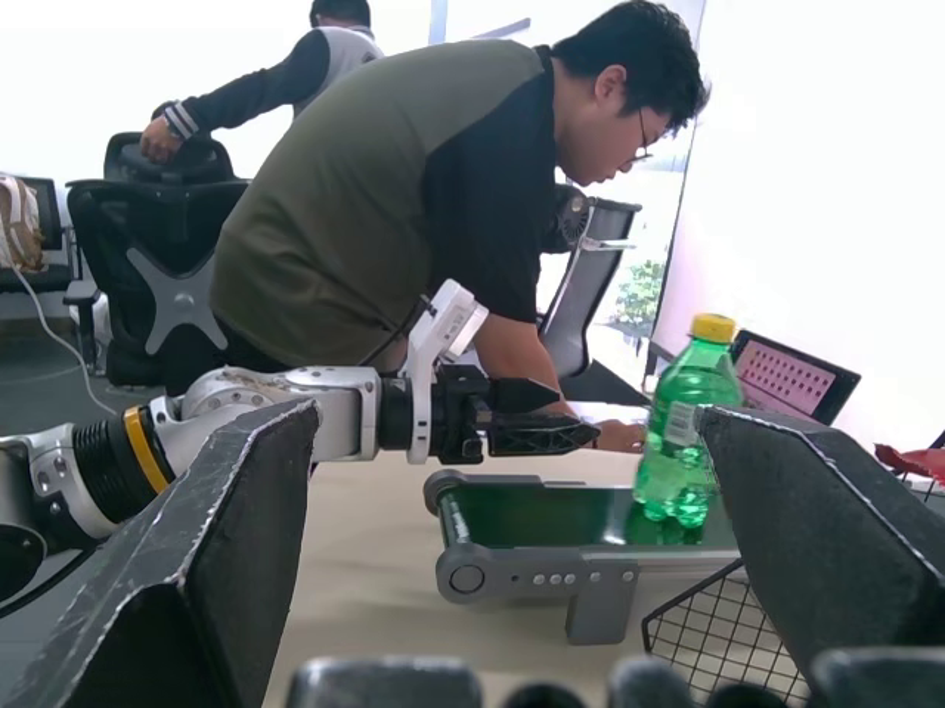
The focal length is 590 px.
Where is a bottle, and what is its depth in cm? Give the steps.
Position in the image: (677, 487)
Endpoints: (663, 520), (721, 317)
Size in the image = sqrt((721 - 663)^2 + (520 - 317)^2) = 211 px
True size ≈ 16.3 cm
Depth = focal length * true size / size in the image = 590 * 16.3 / 211 = 45.6 cm
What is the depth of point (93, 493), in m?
0.300
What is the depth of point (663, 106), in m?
0.856
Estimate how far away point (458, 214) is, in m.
0.822
